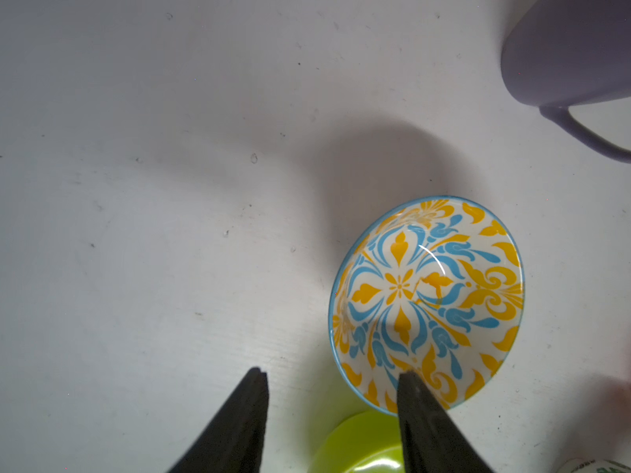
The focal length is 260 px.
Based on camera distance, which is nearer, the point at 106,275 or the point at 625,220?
the point at 106,275

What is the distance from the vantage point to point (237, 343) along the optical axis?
0.185 metres

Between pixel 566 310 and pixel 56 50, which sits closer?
pixel 56 50

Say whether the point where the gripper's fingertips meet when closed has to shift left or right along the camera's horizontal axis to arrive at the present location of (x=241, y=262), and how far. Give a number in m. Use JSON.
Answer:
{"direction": "left", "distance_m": 0.055}

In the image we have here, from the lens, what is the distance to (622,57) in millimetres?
108

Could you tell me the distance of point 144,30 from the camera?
15.2 centimetres

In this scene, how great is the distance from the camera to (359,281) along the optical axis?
0.183 meters

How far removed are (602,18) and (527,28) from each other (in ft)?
0.165

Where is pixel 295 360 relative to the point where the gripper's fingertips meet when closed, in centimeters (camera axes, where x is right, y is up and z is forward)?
(-2.1, -3.5, 9.8)

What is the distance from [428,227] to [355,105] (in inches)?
3.54

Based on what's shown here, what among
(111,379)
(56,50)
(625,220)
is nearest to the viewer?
(56,50)

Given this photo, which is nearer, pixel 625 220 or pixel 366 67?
pixel 366 67

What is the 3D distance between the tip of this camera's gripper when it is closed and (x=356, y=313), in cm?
9.0

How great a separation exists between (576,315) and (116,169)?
0.377 metres

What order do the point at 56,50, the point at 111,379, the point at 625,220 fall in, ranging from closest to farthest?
the point at 56,50, the point at 111,379, the point at 625,220

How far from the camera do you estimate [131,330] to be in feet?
0.571

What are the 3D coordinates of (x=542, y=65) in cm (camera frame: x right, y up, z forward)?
(13.6, 9.6, 14.6)

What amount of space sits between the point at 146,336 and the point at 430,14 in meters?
0.270

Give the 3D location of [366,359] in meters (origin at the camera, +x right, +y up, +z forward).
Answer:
(0.032, -0.071, 0.163)

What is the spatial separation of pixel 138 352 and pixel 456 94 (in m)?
0.267

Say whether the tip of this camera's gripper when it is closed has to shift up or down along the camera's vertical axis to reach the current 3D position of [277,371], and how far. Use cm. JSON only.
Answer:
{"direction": "down", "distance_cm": 4.1}

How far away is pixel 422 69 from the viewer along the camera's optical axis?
0.175m

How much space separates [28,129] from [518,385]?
0.389m

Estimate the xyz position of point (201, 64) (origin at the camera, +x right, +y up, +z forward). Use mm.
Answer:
(-65, 93, 158)

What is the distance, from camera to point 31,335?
16.7cm

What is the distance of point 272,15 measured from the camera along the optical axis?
15.9 cm

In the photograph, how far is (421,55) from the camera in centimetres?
17.3
